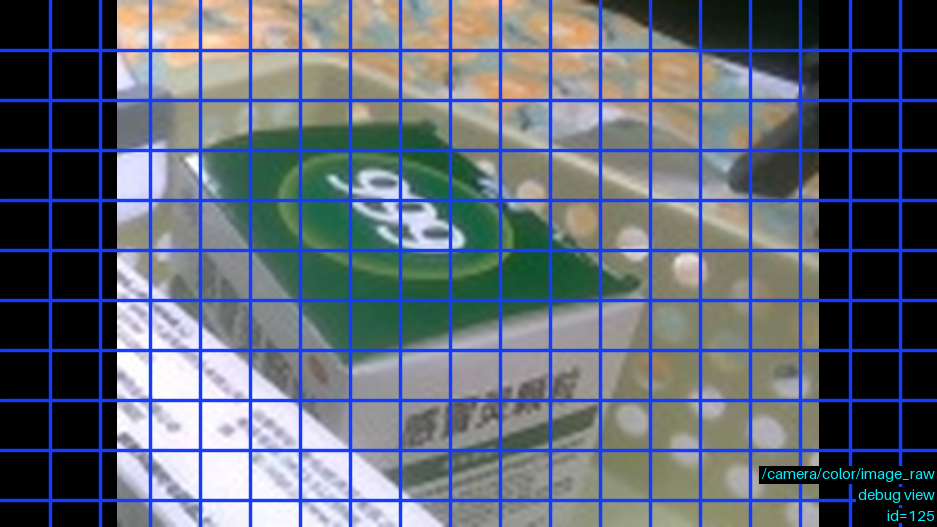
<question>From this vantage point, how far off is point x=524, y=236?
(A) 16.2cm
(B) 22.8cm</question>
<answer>B</answer>
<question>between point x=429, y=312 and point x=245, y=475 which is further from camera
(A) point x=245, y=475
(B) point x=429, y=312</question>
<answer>B</answer>
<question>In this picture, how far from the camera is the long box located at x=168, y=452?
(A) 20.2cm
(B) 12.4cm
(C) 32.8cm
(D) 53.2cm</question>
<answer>B</answer>
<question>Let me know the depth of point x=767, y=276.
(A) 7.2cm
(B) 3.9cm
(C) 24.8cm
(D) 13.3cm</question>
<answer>C</answer>
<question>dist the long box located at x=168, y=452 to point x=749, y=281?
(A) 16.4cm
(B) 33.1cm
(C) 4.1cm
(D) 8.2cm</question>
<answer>A</answer>
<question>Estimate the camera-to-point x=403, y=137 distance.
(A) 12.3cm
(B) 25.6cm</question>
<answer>B</answer>
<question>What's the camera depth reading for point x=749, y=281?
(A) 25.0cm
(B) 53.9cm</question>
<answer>A</answer>
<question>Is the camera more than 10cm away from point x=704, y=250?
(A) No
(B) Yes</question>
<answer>B</answer>
